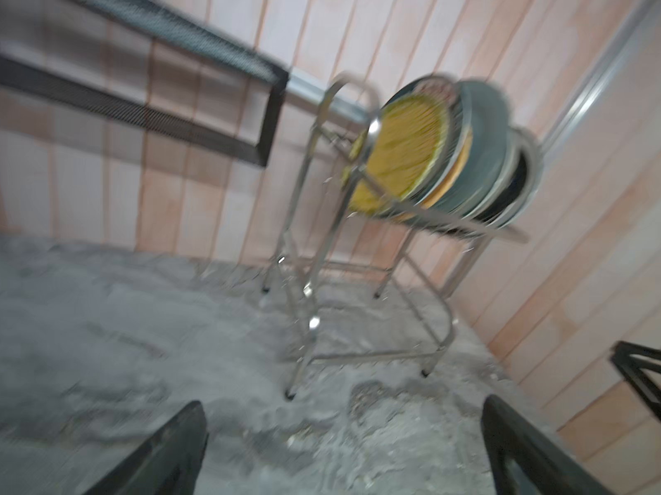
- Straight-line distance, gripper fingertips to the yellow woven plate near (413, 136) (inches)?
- 14.6 in.
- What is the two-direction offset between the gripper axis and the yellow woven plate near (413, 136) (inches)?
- Right: 3.8 in and up: 1.9 in.
